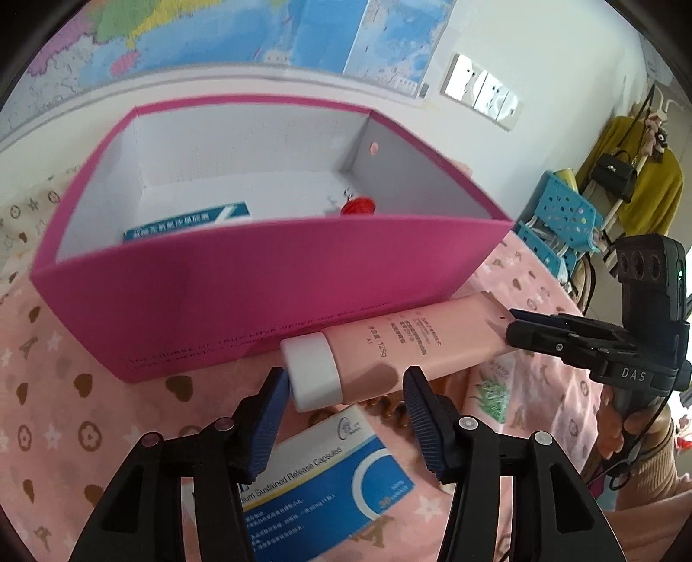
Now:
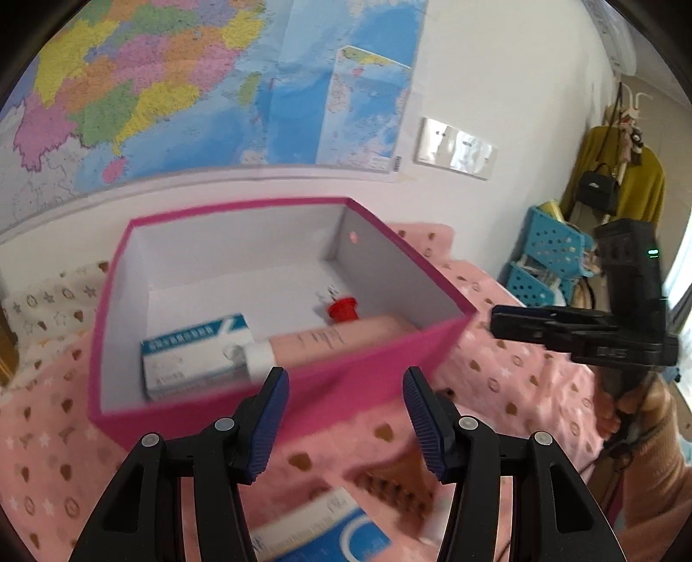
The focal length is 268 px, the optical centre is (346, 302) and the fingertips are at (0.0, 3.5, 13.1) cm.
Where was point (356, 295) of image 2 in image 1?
[373, 198]
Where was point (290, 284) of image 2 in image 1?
[300, 185]
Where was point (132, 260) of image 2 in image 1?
[127, 145]
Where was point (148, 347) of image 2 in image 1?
[131, 235]
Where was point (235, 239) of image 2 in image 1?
[246, 133]
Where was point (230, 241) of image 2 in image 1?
[240, 134]
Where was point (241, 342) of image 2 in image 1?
[240, 223]
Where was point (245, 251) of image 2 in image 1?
[255, 148]
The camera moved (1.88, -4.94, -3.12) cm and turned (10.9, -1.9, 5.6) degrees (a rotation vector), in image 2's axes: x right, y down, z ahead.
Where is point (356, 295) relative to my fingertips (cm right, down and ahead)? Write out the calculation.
In image 1: (373, 198)
Lens distortion: too large to triangulate
Depth ≈ 35.2 cm
Right of the camera = (x - centre x) · depth / focal length = (356 - 346) · 35.2 / 268 = 1.3 cm
Down from the camera = (y - centre y) · depth / focal length = (295 - 302) · 35.2 / 268 = -0.9 cm
From the fingertips = (right, down, depth) - fingertips = (1.3, -0.9, 35.2) - (0.0, 3.5, 13.1) = (1.3, -4.4, 22.1) cm
Between the fingers? no
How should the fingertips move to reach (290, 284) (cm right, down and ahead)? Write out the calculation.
In image 1: (300, 185)
Lens distortion: too large to triangulate
Depth ≈ 34.5 cm
Right of the camera = (x - centre x) · depth / focal length = (290 - 346) · 34.5 / 268 = -7.2 cm
Down from the camera = (y - centre y) · depth / focal length = (284 - 302) · 34.5 / 268 = -2.3 cm
From the fingertips = (right, down, depth) - fingertips = (-7.2, -2.3, 34.5) - (0.0, 3.5, 13.1) = (-7.2, -5.8, 21.4) cm
Between the fingers? no
